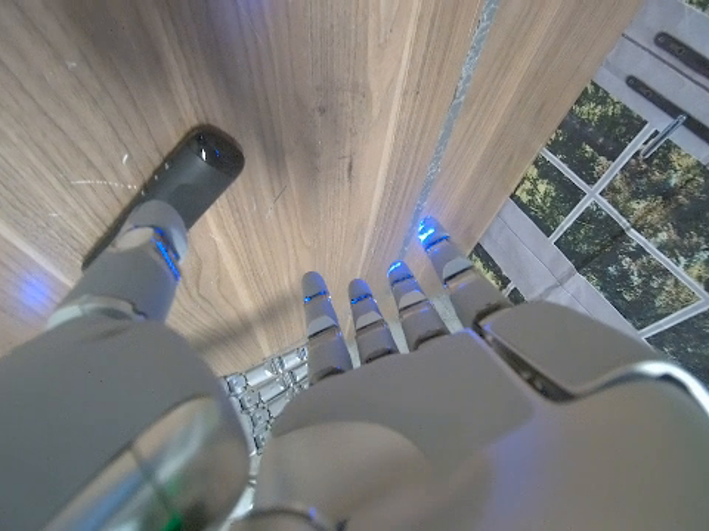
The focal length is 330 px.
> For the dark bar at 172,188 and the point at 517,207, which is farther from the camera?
the point at 517,207
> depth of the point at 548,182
22.3 inches
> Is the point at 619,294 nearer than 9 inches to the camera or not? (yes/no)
no
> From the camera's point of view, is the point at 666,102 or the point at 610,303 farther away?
the point at 610,303
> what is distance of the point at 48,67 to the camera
6.5 inches
